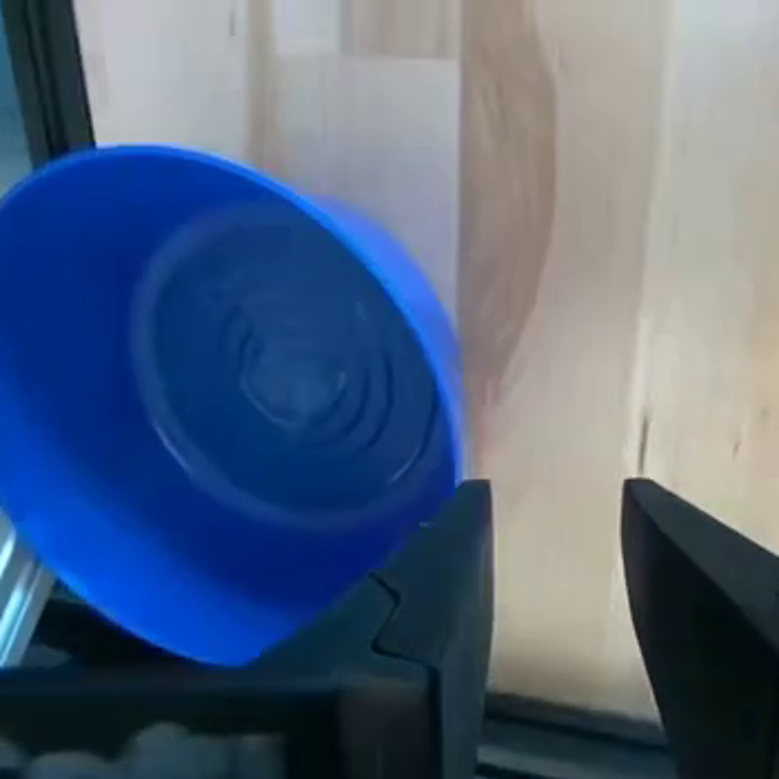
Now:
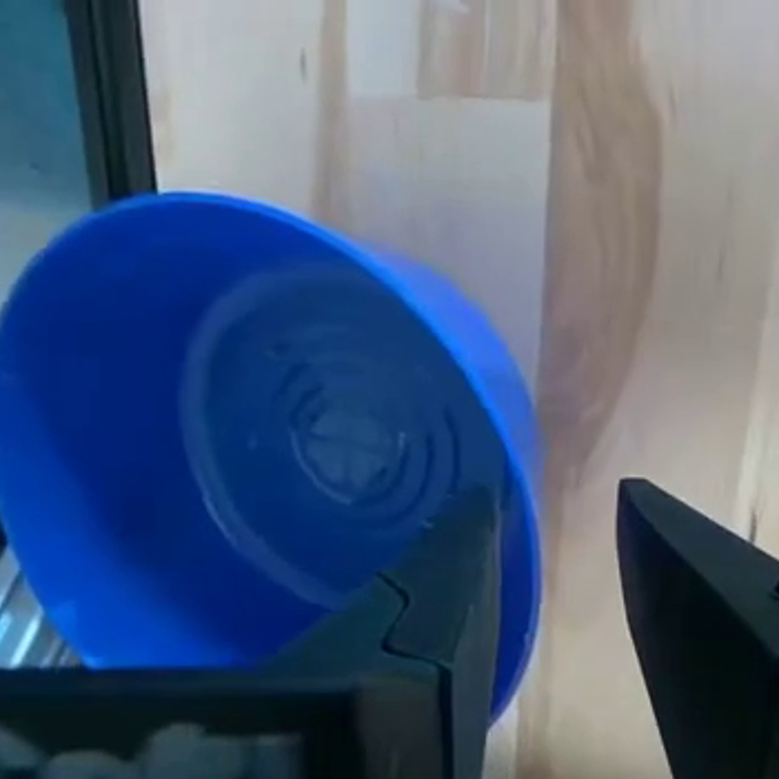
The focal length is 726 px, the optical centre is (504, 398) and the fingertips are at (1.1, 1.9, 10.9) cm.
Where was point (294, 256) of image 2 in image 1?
[234, 203]
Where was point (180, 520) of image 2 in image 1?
[141, 458]
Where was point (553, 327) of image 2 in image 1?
[469, 263]
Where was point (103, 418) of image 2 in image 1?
[62, 365]
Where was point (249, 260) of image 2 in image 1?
[191, 209]
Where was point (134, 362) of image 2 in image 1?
[87, 311]
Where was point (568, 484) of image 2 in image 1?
[486, 400]
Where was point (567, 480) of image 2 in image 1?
[485, 397]
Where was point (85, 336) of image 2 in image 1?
[42, 286]
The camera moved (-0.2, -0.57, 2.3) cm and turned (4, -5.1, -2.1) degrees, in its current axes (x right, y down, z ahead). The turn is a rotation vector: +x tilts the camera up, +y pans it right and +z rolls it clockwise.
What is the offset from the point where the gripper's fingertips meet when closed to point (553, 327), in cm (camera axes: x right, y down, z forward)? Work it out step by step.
Match in image 1: (469, 263)
Lens distortion: small
Corrected for the turn = (469, 263) rotated by (-4, 5.1, 2.1) degrees = (538, 315)
Parallax in x = 538 - 553 = -15 px
Pixels from centre = 538 - 504 = 34 px
Depth = (focal length * move right - pixels from centre * move ahead) / parallax = (726 * (-0.2) - 34 * 2.3) / (-15) = (-145.2 - 78.2) / (-15) = -223.4 / (-15) = 14.9 cm
Right of the camera = (x - centre x) * depth / focal length = (553 - 504) * 14.9 / 726 = 1.0 cm
Down from the camera = (y - centre y) * depth / focal length = (327 - 398) * 14.9 / 726 = -1.5 cm
Offset = (right, down, depth) - fingertips = (1.0, -1.5, 14.9) - (1.1, 1.9, 10.9) = (-0.1, -3.4, 4.0) cm
Would the fingertips close on that exact spot? no
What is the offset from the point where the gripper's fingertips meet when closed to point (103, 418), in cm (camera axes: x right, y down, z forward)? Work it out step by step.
Match in image 1: (62, 365)
Lens distortion: small
Corrected for the turn = (62, 365) rotated by (-4, 5.1, 2.1) degrees = (147, 402)
Parallax in x = 147 - 103 = 44 px
Pixels from centre = 147 - 504 = -357 px
Depth = (focal length * move right - pixels from centre * move ahead) / parallax = (726 * (-0.2) - (-357) * 2.3) / 44 = (-145.2 - (-821.1)) / 44 = 675.9 / 44 = 15.4 cm
Right of the camera = (x - centre x) * depth / focal length = (103 - 504) * 15.4 / 726 = -8.5 cm
Down from the camera = (y - centre y) * depth / focal length = (418 - 398) * 15.4 / 726 = 0.4 cm
Offset = (right, down, depth) - fingertips = (-8.5, 0.4, 15.4) - (1.1, 1.9, 10.9) = (-9.6, -1.5, 4.5) cm
Would the fingertips close on that exact spot? no
